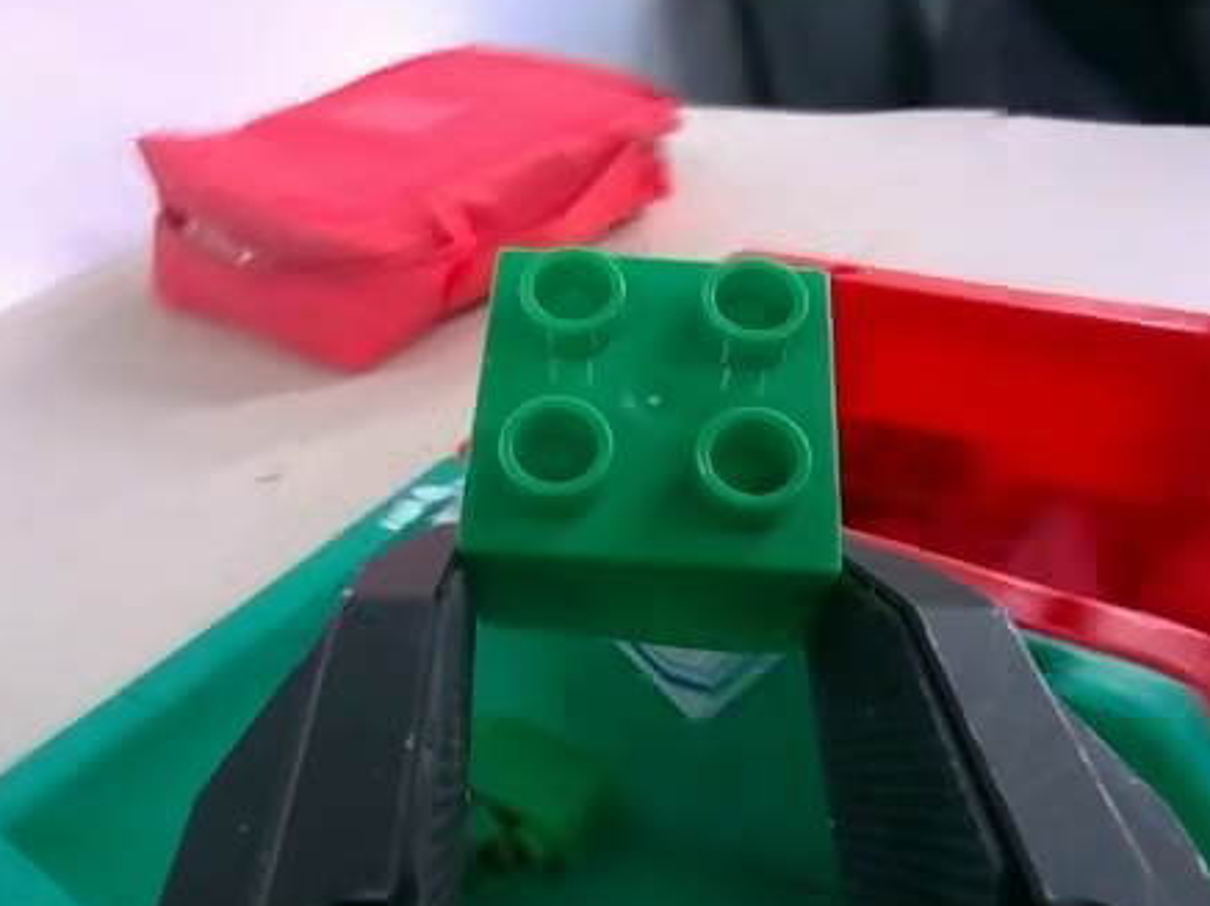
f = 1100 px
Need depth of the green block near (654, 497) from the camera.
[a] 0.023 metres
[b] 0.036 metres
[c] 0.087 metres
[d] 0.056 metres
c
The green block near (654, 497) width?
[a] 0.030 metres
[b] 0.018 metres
a
